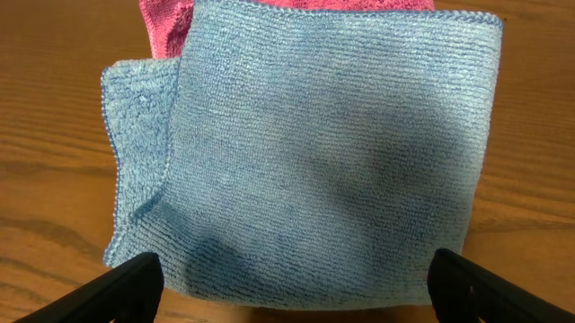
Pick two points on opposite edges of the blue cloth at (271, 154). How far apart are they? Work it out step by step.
Actual span ≈ 16.5 cm
Edge pixels: (113, 146), (481, 165)
Span in pixels = √((481 − 113)² + (165 − 146)²) = 368 px
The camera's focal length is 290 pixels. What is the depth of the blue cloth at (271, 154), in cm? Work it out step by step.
Depth = focal length × actual span / span in pixels = 290 × 16.5 / 368 = 13.0 cm
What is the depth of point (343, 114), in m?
0.119
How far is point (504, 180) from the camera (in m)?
0.187
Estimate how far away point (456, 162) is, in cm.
11.5
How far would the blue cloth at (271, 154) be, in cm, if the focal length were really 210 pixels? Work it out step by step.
Depth = focal length × actual span / span in pixels = 210 × 16.5 / 368 = 9.4 cm
